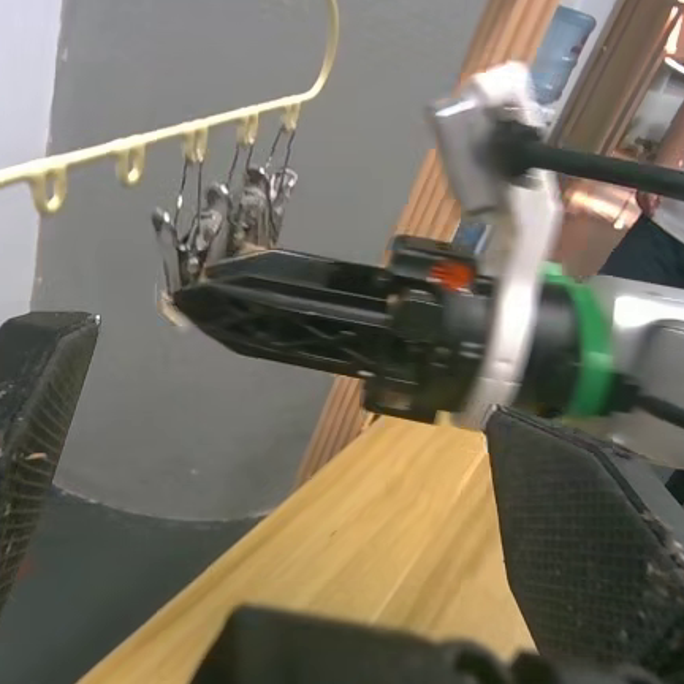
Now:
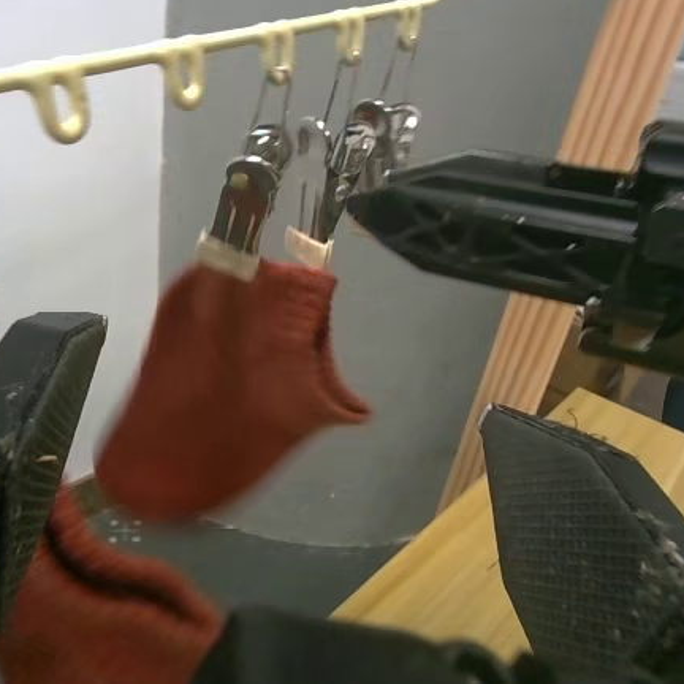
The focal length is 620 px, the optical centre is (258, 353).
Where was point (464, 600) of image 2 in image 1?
[309, 560]
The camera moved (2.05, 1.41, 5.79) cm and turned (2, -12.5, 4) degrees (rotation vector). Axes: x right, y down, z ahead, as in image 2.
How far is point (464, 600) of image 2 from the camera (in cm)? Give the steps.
Same point in image 1: (309, 560)
Lens distortion: small
Corrected for the turn = (309, 560) rotated by (-2, 12.5, -4) degrees = (468, 585)
Shift in y = 585 − 600 = -15 px
Pixels from centre = 585 − 353 = 232 px
Depth = (focal length × move down − pixels from centre × move ahead) ÷ shift = (620 × 1.41 − 232 × 5.79) ÷ (-15) = (874.2 − 1343.28) ÷ (-15) = -469.08 ÷ (-15) = 31.3 cm
